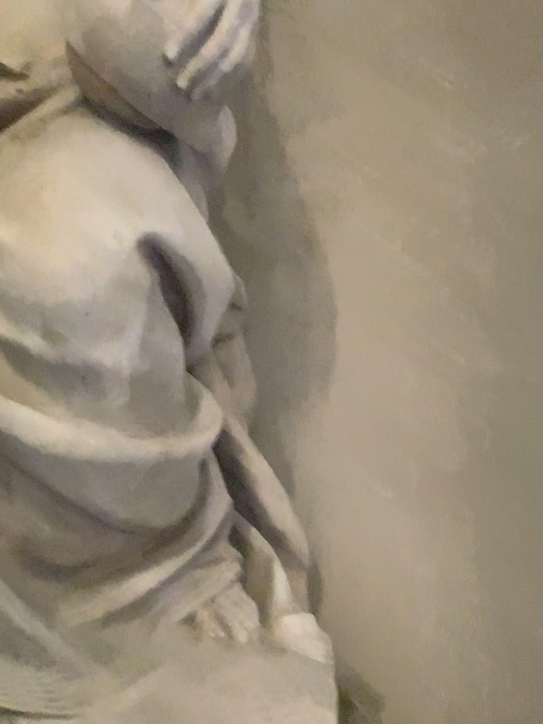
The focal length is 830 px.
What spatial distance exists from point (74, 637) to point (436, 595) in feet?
3.34

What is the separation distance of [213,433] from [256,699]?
0.56 metres

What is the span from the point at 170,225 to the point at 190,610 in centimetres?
85

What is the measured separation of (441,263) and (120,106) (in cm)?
104

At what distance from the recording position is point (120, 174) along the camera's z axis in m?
1.50

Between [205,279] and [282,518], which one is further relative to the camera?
[282,518]

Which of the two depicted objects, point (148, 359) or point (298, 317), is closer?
point (148, 359)

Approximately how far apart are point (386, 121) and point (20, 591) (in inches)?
65.4

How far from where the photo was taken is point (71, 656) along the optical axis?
1.53 metres

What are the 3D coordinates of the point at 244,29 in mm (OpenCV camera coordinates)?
(-50, -610, 1554)

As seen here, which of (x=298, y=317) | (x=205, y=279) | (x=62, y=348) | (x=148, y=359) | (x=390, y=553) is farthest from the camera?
(x=298, y=317)

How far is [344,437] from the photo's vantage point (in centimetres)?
238

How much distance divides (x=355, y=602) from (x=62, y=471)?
3.74 ft

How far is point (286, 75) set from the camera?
8.66 ft

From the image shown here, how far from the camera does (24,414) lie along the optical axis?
4.59 feet

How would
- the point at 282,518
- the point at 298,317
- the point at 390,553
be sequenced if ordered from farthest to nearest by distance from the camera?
the point at 298,317 > the point at 390,553 > the point at 282,518

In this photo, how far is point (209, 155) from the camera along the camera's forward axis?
1.91 meters

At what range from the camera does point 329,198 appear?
98.6 inches

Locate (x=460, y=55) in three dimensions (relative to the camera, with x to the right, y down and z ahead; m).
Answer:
(0.52, -0.84, 2.34)

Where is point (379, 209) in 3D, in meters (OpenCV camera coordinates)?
(0.31, -0.44, 2.43)

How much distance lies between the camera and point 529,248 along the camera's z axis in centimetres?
213

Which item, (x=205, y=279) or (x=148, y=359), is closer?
(x=148, y=359)

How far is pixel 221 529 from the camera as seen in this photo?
6.23 ft
